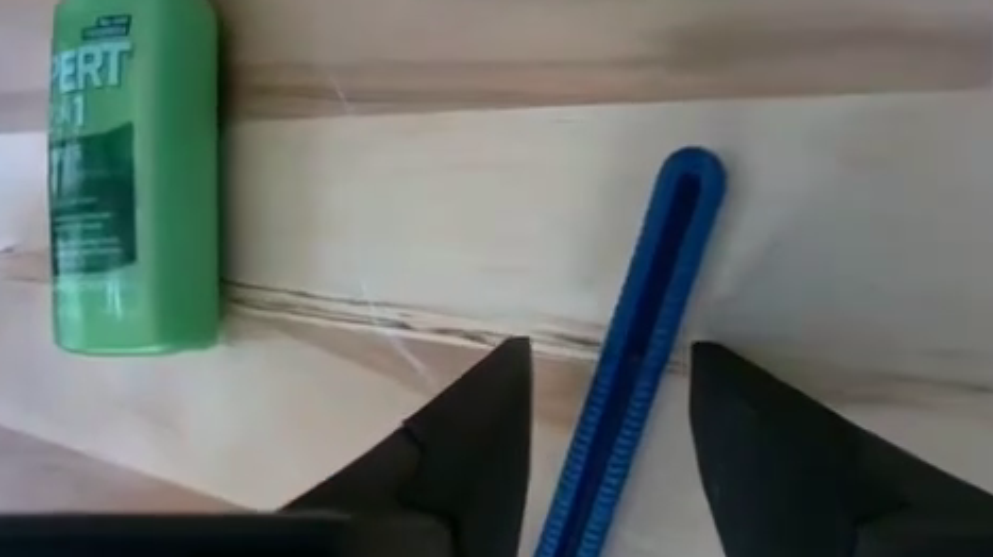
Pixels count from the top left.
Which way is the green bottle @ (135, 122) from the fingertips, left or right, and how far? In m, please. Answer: left: 0.083 meters
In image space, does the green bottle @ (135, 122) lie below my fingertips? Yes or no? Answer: no
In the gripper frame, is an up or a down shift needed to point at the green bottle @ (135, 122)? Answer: up
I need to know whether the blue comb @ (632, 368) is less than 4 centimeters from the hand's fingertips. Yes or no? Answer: yes
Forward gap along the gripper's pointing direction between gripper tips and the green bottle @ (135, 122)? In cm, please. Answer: 1.9 centimeters
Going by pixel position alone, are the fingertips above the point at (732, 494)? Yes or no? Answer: yes
